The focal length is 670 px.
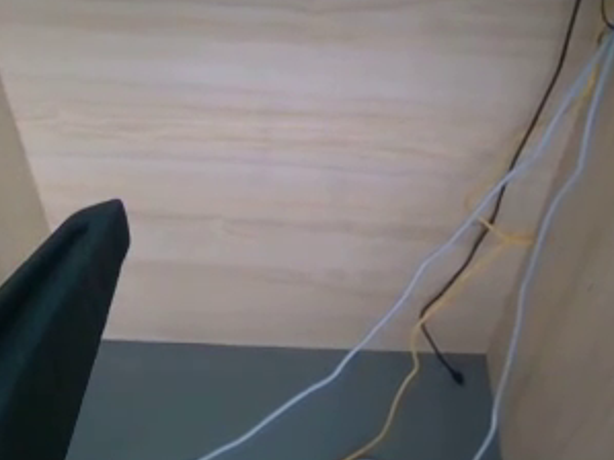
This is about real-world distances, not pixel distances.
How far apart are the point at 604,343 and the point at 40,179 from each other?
772mm

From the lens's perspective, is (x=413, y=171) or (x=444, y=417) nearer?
(x=413, y=171)

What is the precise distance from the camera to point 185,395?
46.15 inches

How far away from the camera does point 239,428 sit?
113.1cm

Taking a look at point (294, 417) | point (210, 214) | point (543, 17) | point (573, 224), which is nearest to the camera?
point (543, 17)

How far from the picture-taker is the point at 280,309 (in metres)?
1.167

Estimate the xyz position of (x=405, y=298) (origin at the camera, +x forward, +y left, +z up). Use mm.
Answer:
(1131, -165, -116)

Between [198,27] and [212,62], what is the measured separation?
0.156 ft

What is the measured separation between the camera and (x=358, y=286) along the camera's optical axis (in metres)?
1.120

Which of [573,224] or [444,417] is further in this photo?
[444,417]

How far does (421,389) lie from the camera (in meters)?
1.176

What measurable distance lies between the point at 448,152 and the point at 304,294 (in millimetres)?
354

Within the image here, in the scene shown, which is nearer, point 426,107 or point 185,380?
point 426,107

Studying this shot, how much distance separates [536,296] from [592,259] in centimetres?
18.7

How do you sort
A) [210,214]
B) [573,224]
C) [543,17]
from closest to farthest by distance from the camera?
1. [543,17]
2. [573,224]
3. [210,214]

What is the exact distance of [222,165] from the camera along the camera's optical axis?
3.162 feet

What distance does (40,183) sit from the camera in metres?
1.000

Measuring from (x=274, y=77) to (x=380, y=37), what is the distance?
0.140 metres

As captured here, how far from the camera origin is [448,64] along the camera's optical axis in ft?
2.745

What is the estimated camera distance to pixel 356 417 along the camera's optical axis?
1.142 metres

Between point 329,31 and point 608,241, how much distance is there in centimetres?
40.4

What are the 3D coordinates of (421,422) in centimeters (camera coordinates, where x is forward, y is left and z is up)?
(113.9, -19.4, -32.2)

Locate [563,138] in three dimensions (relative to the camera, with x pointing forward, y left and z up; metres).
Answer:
(0.883, -0.333, 0.116)
